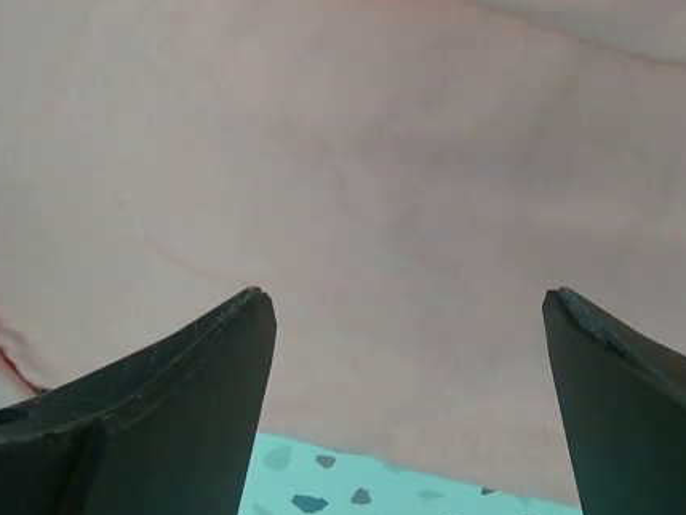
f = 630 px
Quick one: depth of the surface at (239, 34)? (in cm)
It's about 24.1 cm away.
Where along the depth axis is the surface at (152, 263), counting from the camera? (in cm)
Close to 30.0 cm.
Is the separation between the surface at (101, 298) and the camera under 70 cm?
yes
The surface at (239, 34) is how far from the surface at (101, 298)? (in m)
About 0.153 m.
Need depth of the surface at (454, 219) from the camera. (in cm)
Looks like 23.6 cm.
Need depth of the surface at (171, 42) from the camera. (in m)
Roughly 0.254 m from the viewpoint.
